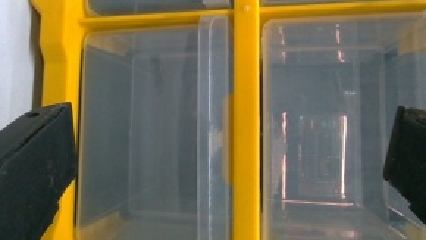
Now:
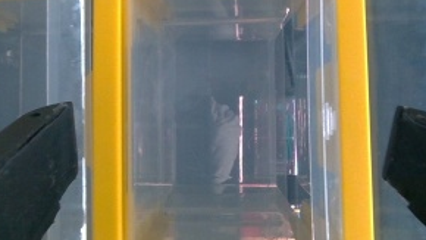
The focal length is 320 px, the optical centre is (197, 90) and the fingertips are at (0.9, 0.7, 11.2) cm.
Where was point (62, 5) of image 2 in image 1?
[209, 38]
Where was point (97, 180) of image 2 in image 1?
[238, 194]
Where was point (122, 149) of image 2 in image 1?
[260, 166]
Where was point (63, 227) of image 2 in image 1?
[210, 235]
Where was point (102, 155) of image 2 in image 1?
[242, 171]
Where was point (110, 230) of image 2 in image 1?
out of view
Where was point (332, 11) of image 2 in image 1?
out of view
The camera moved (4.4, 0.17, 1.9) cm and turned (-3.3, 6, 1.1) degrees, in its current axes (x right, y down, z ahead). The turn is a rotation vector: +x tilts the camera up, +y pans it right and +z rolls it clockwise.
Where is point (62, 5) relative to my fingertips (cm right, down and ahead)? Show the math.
In image 1: (209, 38)
Lens distortion: small
Without the rotation = (209, 38) rotated by (3.3, -6, -1.1) degrees = (174, 19)
Parallax in x = 174 - 62 = 112 px
Pixels from centre = 174 - 197 = -23 px
Depth = (focal length · move right - pixels from centre · move ahead) / parallax = (320 · 4.4 - (-23) · 1.9) / 112 = (1408 - (-43.7)) / 112 = 1451.7 / 112 = 13.0 cm
Right of the camera = (x - centre x) · depth / focal length = (62 - 197) · 13.0 / 320 = -5.5 cm
Down from the camera = (y - centre y) · depth / focal length = (5 - 90) · 13.0 / 320 = -3.5 cm
From the fingertips = (right, down, depth) - fingertips = (-5.5, -3.5, 13.0) - (0.9, 0.7, 11.2) = (-6.4, -4.2, 1.8) cm
Is that point where the fingertips would close? no
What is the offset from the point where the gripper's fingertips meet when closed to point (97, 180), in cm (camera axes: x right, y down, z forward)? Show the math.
In image 1: (238, 194)
Lens distortion: small
Without the rotation = (238, 194) rotated by (3.3, -6, -1.1) degrees = (206, 173)
Parallax in x = 206 - 97 = 109 px
Pixels from centre = 206 - 197 = 9 px
Depth = (focal length · move right - pixels from centre · move ahead) / parallax = (320 · 4.4 - 9 · 1.9) / 109 = (1408 - 17.1) / 109 = 1390.9 / 109 = 12.8 cm
Right of the camera = (x - centre x) · depth / focal length = (97 - 197) · 12.8 / 320 = -4.0 cm
Down from the camera = (y - centre y) · depth / focal length = (180 - 90) · 12.8 / 320 = 3.6 cm
From the fingertips = (right, down, depth) - fingertips = (-4.0, 3.6, 12.8) - (0.9, 0.7, 11.2) = (-4.9, 2.9, 1.6) cm
Is that point where the fingertips would close? no
